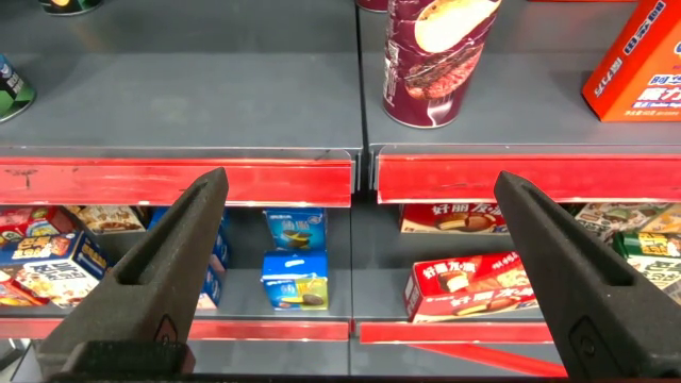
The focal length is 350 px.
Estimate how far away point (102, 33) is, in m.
0.385
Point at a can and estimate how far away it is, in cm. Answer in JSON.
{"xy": [438, 28], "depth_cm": 22.9}
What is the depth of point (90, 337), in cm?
6.3
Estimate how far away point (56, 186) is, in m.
0.287
